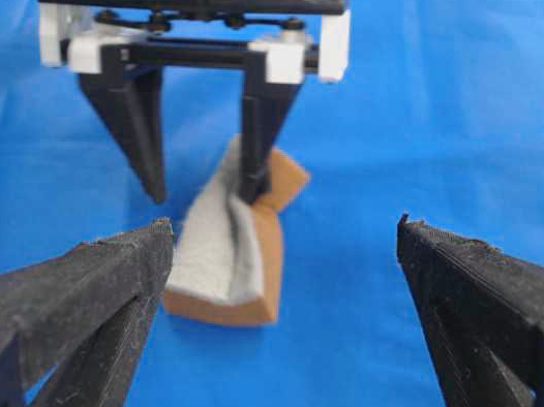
Input: Tell me which of the point at 216,31 and the point at 215,59 sits nearer to the lens.
Output: point at 215,59
Input: camera distance: the point at 484,149 less than the point at 183,32? Yes or no?
Output: Yes
Input: Quick one: depth of the point at 12,54 (inches)? Leave out the unit.
Output: 17.7
